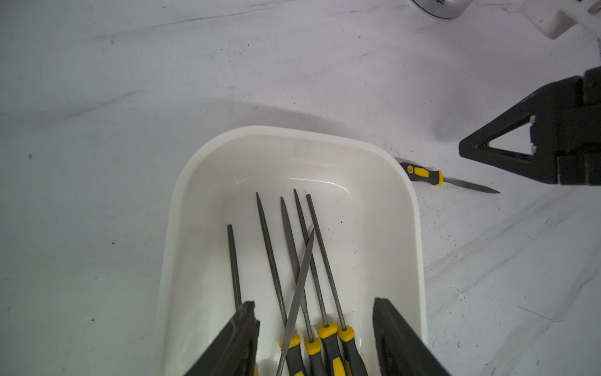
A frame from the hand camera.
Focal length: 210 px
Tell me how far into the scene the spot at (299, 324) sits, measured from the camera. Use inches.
7.3 inches
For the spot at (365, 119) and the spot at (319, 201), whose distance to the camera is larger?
The spot at (365, 119)
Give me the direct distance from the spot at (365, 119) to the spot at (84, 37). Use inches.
10.1 inches
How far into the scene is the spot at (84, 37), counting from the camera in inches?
6.6 inches
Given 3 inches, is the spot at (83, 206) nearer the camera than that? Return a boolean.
False
